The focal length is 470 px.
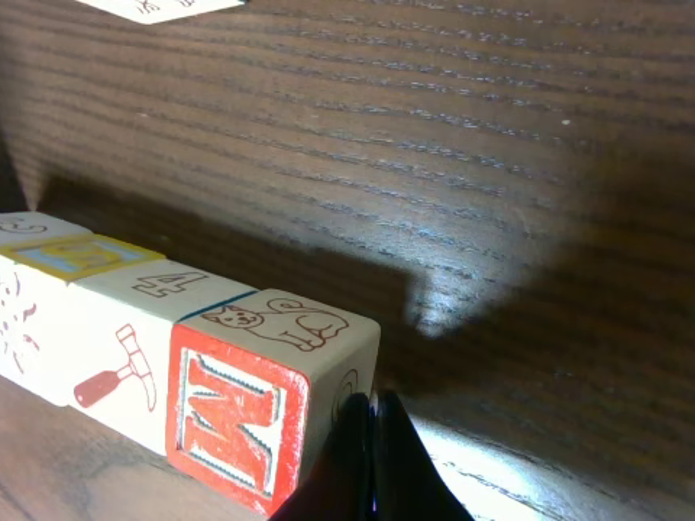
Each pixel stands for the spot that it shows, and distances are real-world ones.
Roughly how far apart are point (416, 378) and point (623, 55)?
2.74 inches

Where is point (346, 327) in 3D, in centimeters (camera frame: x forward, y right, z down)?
(9.4, 0.0, 1.3)

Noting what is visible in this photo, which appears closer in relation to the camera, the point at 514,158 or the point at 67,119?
the point at 514,158

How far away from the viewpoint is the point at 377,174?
3.73 inches

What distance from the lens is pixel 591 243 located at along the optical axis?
8.0 cm

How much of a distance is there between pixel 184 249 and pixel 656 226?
4.07 inches

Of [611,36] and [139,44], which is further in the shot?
[139,44]

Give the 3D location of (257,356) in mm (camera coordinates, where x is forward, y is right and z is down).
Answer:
(80, -15, 16)

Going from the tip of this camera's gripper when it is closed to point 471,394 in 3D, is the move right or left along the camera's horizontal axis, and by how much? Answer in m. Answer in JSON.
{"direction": "right", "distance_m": 0.022}

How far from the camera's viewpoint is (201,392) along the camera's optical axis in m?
0.087

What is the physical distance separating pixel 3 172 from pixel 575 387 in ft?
0.565

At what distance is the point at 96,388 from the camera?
0.101 metres

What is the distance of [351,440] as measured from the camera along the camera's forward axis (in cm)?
7.3

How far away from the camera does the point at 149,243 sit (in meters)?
0.127

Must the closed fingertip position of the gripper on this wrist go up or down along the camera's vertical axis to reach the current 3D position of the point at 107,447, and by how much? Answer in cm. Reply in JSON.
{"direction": "down", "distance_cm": 2.6}

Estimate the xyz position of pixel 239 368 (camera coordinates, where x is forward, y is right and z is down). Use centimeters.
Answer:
(8.2, -1.9, 1.9)

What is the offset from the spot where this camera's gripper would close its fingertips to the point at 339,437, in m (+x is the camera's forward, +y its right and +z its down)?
(-0.020, -0.004, -0.006)

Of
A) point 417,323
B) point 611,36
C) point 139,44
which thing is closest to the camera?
point 611,36

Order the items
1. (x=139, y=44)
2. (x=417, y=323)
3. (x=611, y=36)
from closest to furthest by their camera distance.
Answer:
1. (x=611, y=36)
2. (x=417, y=323)
3. (x=139, y=44)

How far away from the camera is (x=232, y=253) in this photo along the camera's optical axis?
115 millimetres

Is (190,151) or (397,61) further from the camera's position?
(190,151)

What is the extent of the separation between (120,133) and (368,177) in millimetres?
72

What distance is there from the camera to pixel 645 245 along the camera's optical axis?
76mm

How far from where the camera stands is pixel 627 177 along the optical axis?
7.5cm

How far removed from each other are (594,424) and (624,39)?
6.6 cm

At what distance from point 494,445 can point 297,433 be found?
42 mm

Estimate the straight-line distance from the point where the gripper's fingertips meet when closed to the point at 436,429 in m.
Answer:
0.017
